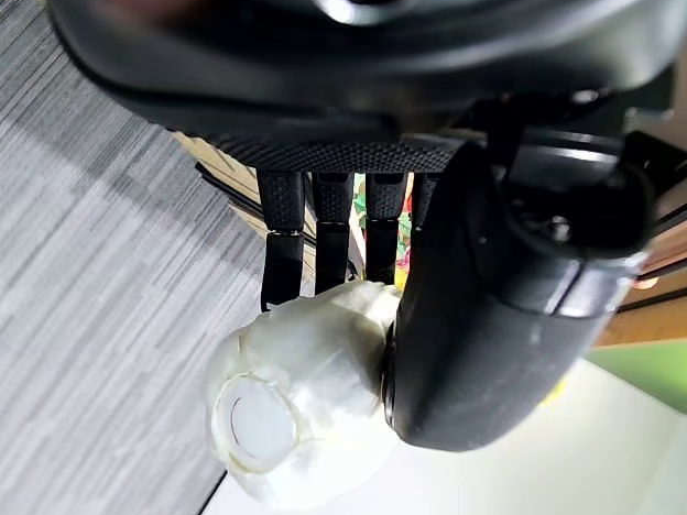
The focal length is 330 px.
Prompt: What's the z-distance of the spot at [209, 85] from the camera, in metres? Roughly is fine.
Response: 0.05

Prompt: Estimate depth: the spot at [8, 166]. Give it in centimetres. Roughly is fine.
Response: 68

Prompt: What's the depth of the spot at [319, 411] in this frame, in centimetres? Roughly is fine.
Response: 9

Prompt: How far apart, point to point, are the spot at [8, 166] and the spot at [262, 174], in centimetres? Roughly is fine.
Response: 84

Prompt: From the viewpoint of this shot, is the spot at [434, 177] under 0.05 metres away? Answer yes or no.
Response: No.

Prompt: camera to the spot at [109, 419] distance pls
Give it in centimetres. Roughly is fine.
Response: 128

